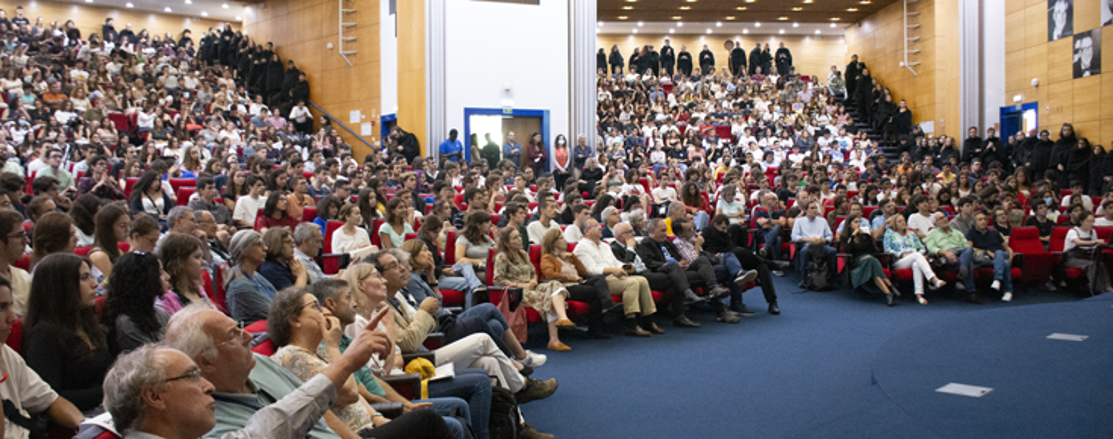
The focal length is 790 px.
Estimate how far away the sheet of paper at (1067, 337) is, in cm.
435.5
